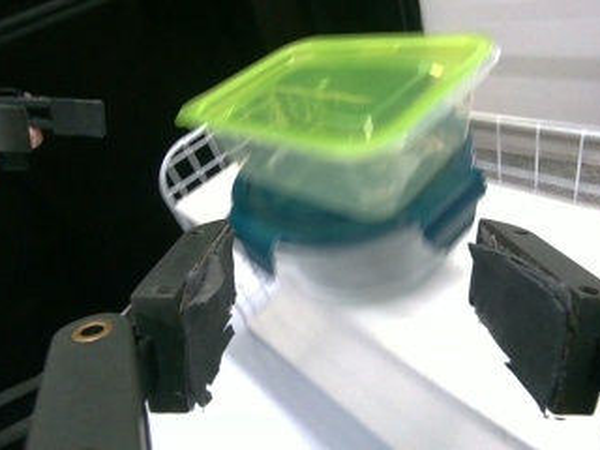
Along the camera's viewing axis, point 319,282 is 22.0 cm out.
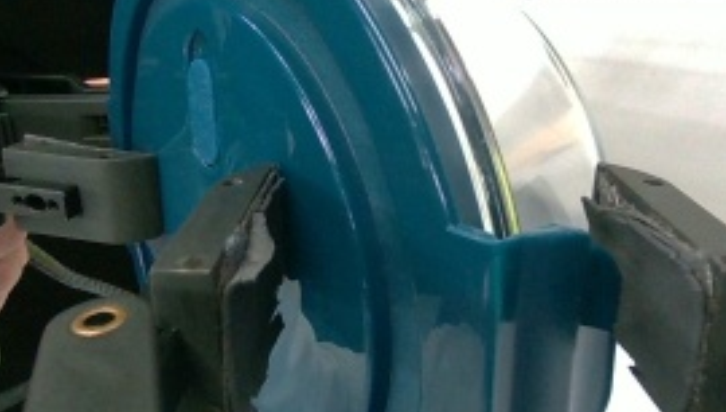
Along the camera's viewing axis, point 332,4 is 8.0 cm out.
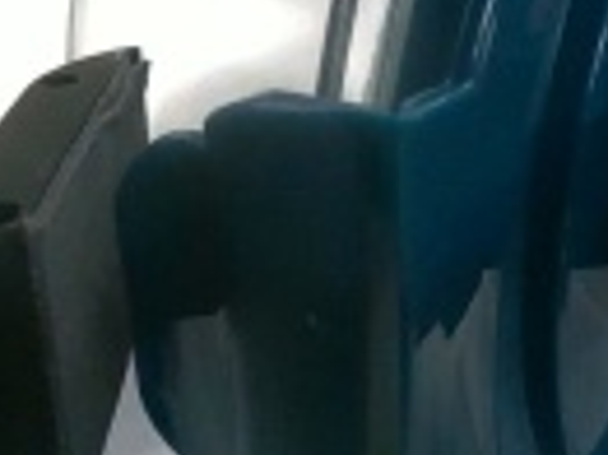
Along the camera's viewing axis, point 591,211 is 10.3 cm out.
